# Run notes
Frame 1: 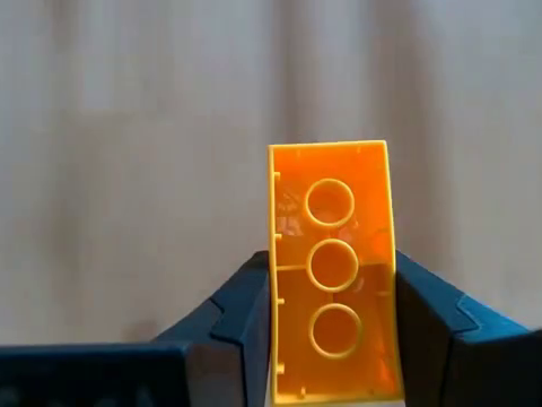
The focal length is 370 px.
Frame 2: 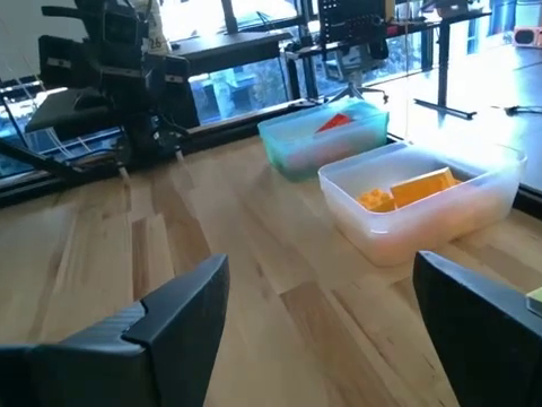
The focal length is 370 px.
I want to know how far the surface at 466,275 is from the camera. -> 8.5cm or so.
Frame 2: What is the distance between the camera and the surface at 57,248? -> Looks like 50.4cm.
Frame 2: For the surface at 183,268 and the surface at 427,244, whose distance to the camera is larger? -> I'd go with the surface at 183,268.
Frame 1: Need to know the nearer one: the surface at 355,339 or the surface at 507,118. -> The surface at 355,339, I think.
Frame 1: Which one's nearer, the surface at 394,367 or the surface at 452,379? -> Should be the surface at 452,379.
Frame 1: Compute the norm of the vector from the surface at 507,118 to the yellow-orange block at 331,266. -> It comes to 17.0cm.
